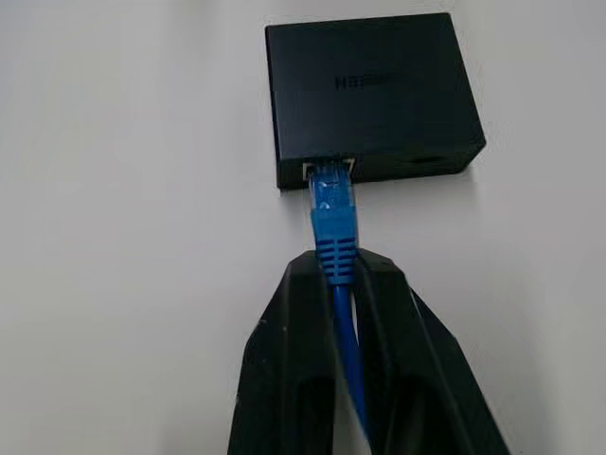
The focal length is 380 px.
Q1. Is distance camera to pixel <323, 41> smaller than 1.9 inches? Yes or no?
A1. No.

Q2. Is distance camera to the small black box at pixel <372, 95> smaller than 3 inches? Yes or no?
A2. No.

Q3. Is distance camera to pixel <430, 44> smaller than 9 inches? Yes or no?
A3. Yes.

